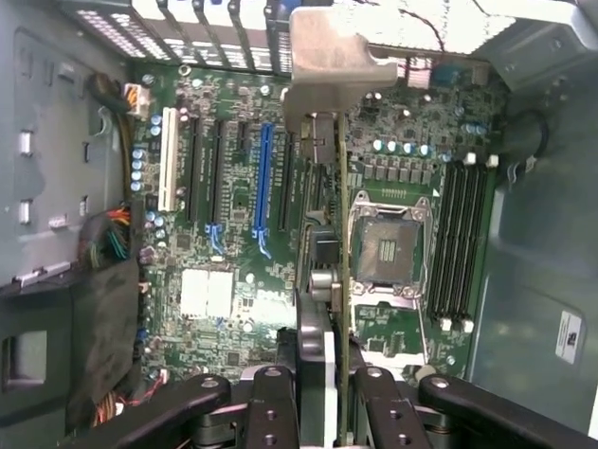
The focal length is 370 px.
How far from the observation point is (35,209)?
0.216 metres

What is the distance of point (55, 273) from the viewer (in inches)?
9.21

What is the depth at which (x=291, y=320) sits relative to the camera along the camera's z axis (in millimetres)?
342

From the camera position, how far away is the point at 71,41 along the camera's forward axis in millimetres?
235

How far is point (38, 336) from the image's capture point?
206 millimetres

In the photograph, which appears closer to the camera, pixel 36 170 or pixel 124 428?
pixel 124 428

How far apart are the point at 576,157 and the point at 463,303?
15.7cm

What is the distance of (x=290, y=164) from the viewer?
0.323m

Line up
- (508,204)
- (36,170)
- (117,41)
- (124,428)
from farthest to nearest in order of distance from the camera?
(508,204), (117,41), (36,170), (124,428)

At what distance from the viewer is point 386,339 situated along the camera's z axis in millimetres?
345

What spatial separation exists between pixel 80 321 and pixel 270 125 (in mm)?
203

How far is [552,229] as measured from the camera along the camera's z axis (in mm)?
254

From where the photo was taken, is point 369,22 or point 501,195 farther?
point 501,195

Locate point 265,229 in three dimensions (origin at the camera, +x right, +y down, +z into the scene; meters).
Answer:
(-0.029, 0.005, 0.327)

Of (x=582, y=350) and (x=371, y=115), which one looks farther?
(x=371, y=115)

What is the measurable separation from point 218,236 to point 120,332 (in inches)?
4.26

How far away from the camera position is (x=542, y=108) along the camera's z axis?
0.277m

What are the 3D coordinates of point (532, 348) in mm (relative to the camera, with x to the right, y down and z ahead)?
(168, 89, 265)

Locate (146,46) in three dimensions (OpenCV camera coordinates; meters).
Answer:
(-0.113, -0.132, 0.276)

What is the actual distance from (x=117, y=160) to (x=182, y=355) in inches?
7.20

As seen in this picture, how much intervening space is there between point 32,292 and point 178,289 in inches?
5.52

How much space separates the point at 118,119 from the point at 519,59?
0.299 m

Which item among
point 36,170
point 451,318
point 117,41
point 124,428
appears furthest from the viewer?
point 451,318
